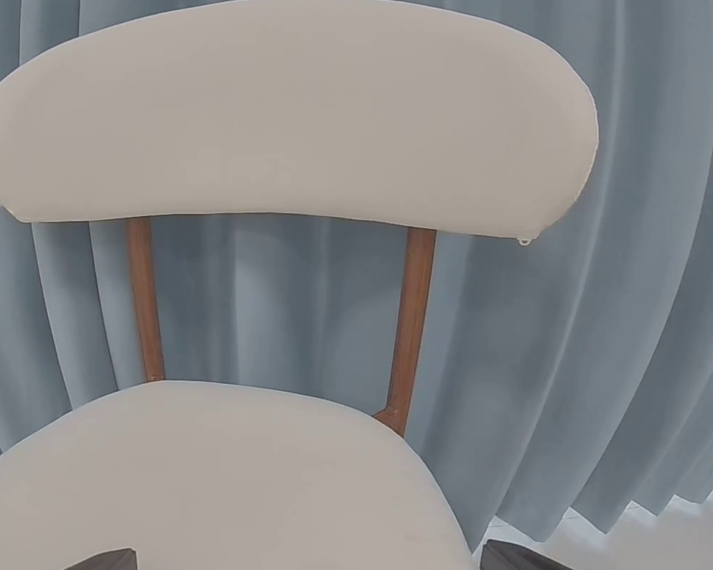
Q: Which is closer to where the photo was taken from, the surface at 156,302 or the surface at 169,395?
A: surface at 169,395
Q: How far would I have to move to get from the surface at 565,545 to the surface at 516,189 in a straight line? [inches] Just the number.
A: 33
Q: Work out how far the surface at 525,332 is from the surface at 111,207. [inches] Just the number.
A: 19
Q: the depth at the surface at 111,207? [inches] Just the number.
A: 11
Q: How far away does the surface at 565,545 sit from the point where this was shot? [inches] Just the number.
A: 26
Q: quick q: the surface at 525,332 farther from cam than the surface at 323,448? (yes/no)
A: yes
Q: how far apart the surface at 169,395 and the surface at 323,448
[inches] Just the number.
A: 6
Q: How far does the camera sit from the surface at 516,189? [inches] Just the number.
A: 10
